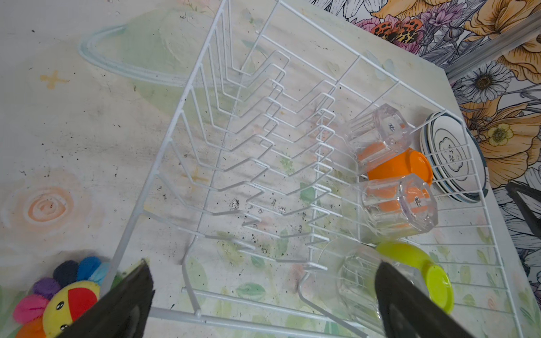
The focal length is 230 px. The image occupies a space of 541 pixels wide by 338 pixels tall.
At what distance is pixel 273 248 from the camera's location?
30.8 cm

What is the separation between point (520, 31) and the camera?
0.639m

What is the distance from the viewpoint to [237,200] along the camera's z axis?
0.994 feet

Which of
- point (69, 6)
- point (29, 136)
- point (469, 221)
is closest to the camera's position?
point (29, 136)

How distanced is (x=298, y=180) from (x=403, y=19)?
0.567 meters

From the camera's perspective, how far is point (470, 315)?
44.7 cm

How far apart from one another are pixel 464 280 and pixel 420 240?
126mm

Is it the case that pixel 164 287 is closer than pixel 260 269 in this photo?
Yes

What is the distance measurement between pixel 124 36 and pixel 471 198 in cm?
68.5

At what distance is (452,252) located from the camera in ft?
1.577

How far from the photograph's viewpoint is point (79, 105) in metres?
0.246

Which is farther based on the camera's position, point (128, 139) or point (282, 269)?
point (282, 269)

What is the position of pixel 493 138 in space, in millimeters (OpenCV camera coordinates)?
(679, -89, 704)

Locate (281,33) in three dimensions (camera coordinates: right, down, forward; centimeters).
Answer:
(2.2, -25.6, 43.9)

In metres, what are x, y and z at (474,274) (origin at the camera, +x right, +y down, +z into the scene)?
(0.411, 0.196, 0.489)

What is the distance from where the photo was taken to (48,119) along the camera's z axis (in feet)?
0.755

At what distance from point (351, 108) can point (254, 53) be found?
0.226 m

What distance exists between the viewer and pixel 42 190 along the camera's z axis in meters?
0.215

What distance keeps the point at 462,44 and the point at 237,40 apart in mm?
745

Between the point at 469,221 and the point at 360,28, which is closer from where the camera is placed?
the point at 469,221

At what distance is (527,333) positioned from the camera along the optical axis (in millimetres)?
511

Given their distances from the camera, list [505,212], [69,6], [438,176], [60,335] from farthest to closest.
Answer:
[505,212] > [438,176] > [69,6] > [60,335]

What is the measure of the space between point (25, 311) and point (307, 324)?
275 mm
